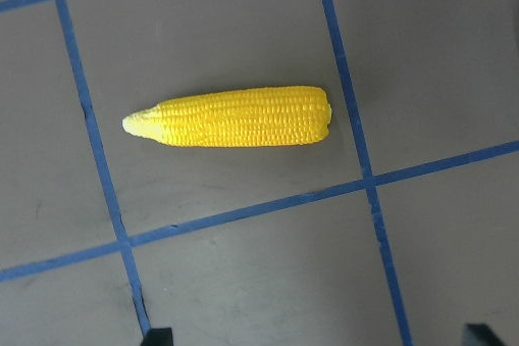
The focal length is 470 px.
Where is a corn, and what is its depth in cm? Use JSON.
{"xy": [268, 116], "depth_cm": 39.6}
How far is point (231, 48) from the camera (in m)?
0.438
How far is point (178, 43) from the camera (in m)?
0.436
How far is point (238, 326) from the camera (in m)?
0.451
